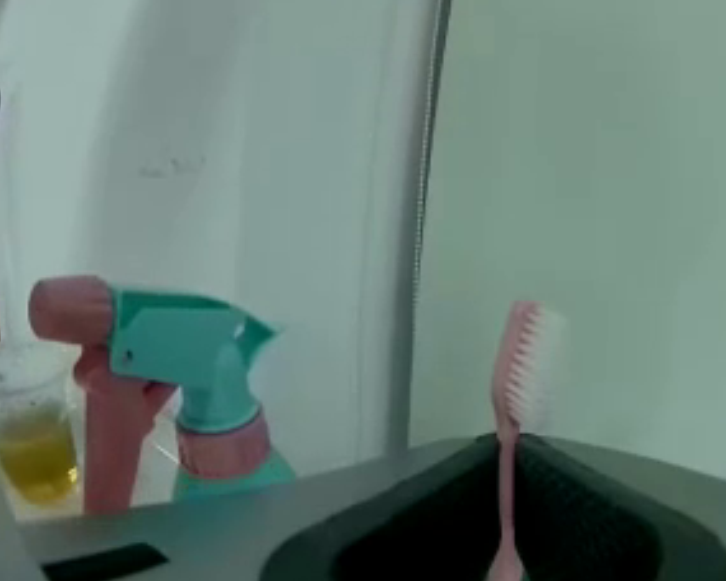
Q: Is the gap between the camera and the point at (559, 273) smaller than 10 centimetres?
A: no
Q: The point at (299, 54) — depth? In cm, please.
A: The range from the camera to the point at (299, 54) is 25 centimetres.
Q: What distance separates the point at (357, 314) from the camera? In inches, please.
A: Seen from the camera, the point at (357, 314) lies at a depth of 13 inches.
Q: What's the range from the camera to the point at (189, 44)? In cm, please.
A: The depth of the point at (189, 44) is 25 centimetres.
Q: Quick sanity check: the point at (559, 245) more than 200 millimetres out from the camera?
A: yes
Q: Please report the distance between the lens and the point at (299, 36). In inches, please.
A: Measured from the camera, the point at (299, 36) is 9 inches away.
